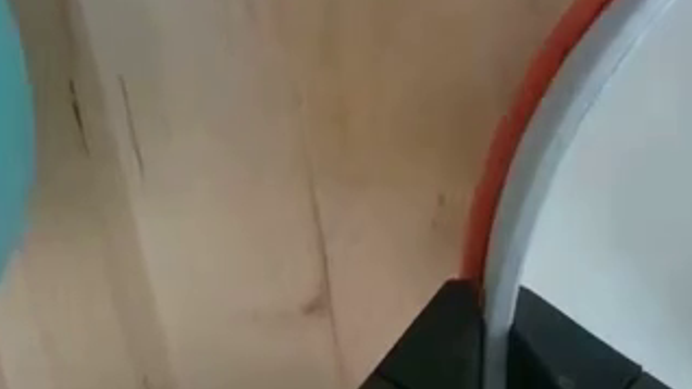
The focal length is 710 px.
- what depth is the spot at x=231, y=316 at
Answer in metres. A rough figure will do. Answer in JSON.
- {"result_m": 0.19}
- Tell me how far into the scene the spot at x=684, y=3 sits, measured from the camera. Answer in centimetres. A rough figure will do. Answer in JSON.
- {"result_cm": 9}
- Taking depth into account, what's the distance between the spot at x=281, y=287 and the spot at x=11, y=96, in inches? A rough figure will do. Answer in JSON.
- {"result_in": 3}
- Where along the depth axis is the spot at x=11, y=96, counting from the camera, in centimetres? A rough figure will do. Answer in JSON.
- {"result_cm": 13}
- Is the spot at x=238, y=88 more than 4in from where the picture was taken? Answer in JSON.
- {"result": true}
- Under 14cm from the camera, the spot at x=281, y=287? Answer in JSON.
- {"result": false}
